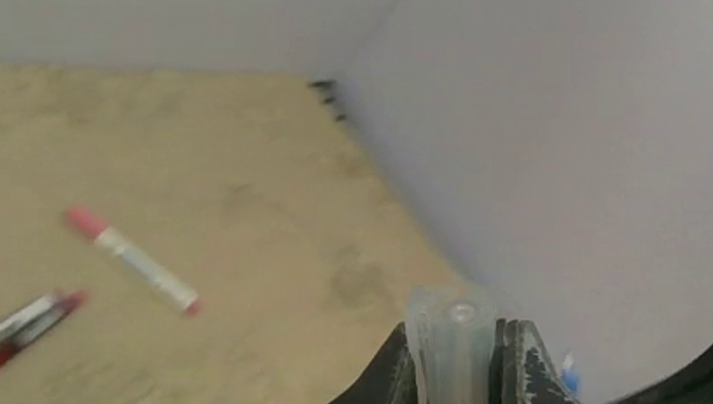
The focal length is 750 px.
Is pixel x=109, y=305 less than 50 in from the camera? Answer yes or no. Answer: Yes
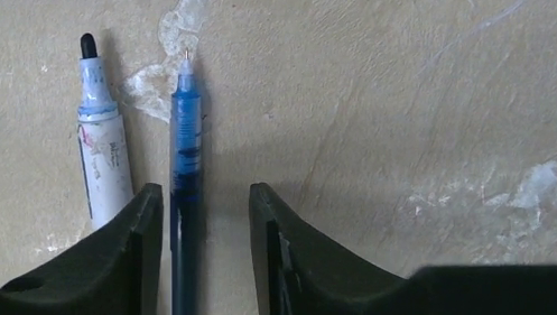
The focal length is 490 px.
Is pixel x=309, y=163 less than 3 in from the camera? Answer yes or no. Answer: No
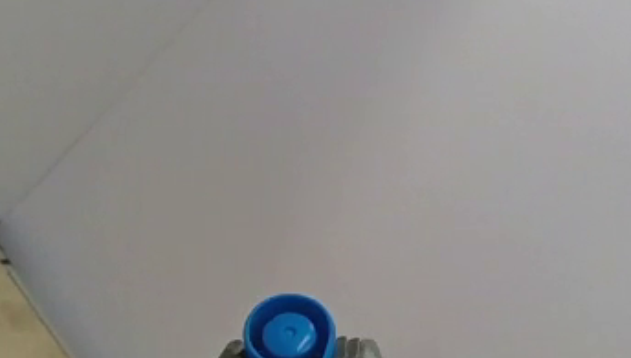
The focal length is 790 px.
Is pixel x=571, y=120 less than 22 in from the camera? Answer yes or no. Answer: No
